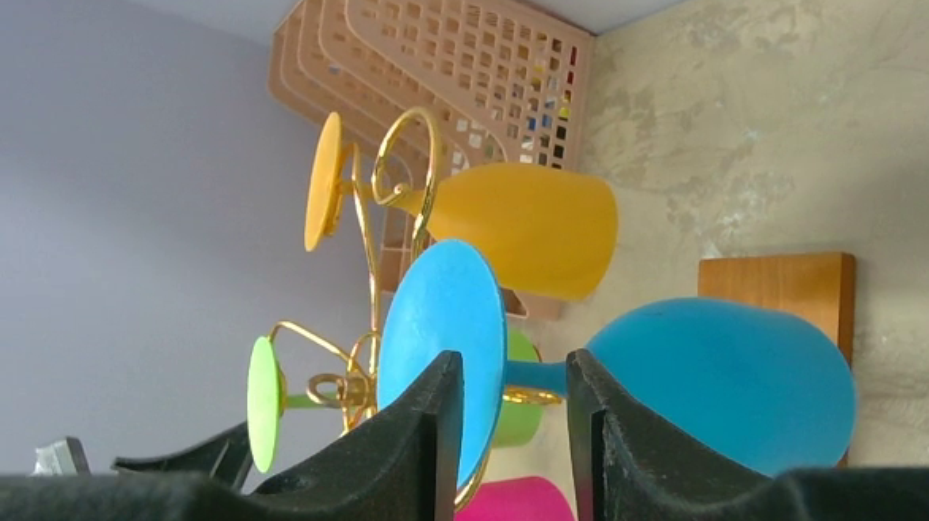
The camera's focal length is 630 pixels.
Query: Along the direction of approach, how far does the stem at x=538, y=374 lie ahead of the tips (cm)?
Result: 2.2cm
